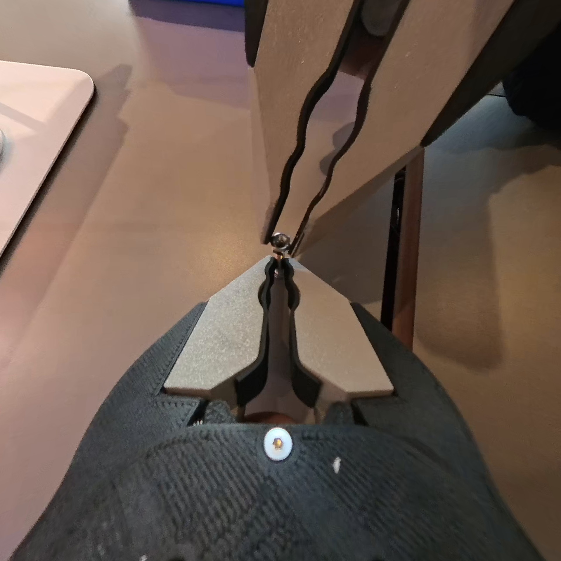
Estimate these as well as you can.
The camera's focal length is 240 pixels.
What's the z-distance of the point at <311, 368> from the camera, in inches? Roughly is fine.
Maybe 3 in.

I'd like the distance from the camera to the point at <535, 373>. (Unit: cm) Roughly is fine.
Its depth is about 14 cm.

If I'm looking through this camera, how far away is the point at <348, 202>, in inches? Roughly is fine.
Close to 4 in.

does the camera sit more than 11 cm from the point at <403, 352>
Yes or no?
no

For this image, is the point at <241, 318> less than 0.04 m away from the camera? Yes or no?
no

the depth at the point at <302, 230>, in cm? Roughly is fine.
Roughly 10 cm.

